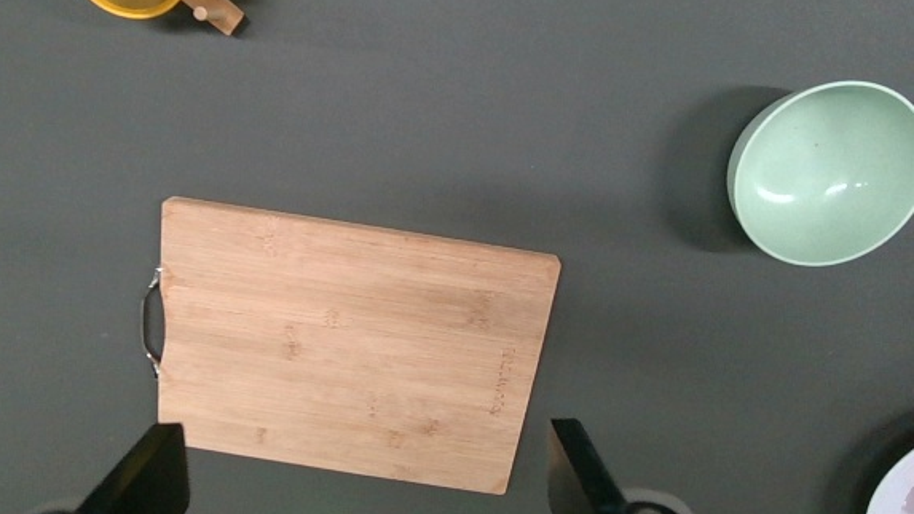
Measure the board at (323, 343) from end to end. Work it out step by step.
Actual span ≈ 32.3 cm
Endpoints: (167, 320), (532, 375)
Span in the image = √((532 − 167)² + (375 − 320)²) = 369 px
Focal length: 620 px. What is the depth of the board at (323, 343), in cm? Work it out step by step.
Depth = focal length × actual span ÷ span in the image = 620 × 32.3 ÷ 369 = 54.3 cm
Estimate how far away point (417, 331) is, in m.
0.529
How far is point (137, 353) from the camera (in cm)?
56.3
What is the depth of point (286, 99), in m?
0.489
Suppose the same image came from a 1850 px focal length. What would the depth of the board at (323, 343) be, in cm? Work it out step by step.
Depth = focal length × actual span ÷ span in the image = 1850 × 32.3 ÷ 369 = 161.9 cm
